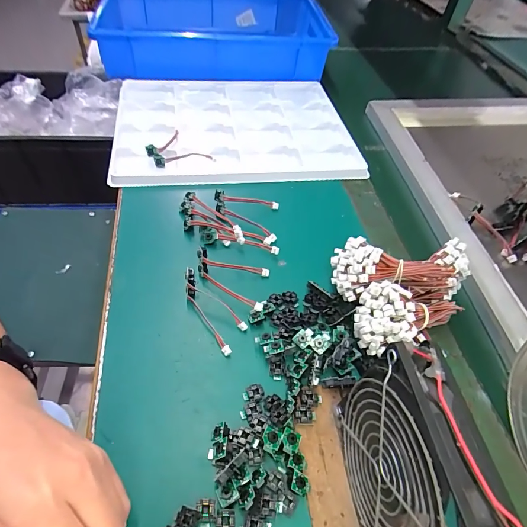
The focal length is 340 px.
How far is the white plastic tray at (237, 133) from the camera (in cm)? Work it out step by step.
Endpoints: (109, 161), (365, 161)
Real span ≈ 40.7 cm
Span in pixels = 365 - 109 = 256 px
Depth = focal length × real span / span in pixels = 340 × 40.7 / 256 = 54.1 cm
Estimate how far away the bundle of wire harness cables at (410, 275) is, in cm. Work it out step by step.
Endpoints: (332, 269), (469, 269)
Real span ≈ 14.1 cm
Span in pixels = 469 - 332 = 137 px
Depth = focal length × real span / span in pixels = 340 × 14.1 / 137 = 35.0 cm
